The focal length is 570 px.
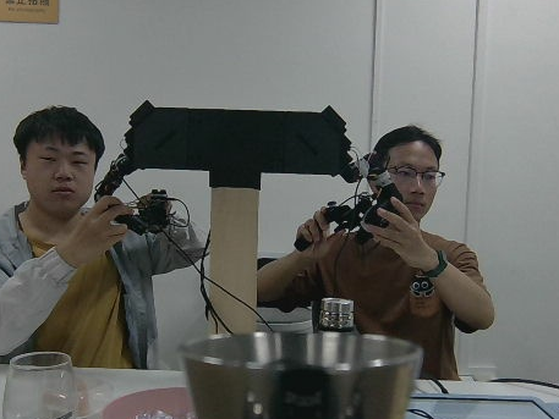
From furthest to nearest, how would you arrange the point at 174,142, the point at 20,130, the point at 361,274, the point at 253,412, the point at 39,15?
1. the point at 39,15
2. the point at 361,274
3. the point at 20,130
4. the point at 174,142
5. the point at 253,412

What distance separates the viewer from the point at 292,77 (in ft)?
7.913

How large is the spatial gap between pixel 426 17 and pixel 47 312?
1.980 meters

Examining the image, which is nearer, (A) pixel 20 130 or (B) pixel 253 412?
(B) pixel 253 412

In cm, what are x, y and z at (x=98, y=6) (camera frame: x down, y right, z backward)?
(-83.6, -74.6, -235.5)

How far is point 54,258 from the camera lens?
3.517ft

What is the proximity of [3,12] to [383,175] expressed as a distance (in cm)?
191.2

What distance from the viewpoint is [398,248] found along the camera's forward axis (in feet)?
3.938

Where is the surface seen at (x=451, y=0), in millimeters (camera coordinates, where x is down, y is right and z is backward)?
(-858, 706, -2444)

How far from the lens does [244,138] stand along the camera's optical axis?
3.591 feet

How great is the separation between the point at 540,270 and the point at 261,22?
157.2 cm

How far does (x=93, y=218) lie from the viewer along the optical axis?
1.062 meters

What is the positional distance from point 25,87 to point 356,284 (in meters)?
1.635

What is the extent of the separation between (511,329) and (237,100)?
1517 millimetres

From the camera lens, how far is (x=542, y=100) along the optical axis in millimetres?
2469

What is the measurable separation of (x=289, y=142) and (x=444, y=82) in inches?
61.08

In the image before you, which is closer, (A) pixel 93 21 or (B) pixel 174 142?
(B) pixel 174 142

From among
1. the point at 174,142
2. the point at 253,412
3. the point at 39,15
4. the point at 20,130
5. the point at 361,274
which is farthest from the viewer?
the point at 39,15

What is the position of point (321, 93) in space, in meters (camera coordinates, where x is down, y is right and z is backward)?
(-0.482, 0.171, -2.420)

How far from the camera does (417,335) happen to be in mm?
1512

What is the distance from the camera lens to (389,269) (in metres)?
1.552

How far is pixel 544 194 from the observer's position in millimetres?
2474
